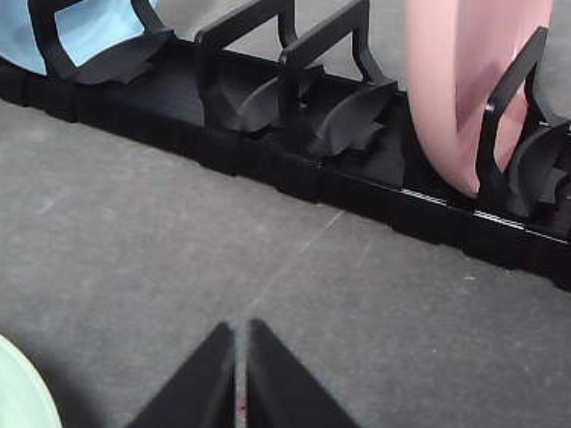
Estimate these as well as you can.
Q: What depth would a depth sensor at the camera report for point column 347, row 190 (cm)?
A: 35.9 centimetres
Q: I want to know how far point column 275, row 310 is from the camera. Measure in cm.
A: 30.3 centimetres
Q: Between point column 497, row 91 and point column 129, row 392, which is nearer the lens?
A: point column 129, row 392
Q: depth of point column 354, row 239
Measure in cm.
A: 34.6 centimetres
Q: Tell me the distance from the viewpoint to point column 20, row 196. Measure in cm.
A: 36.4 centimetres
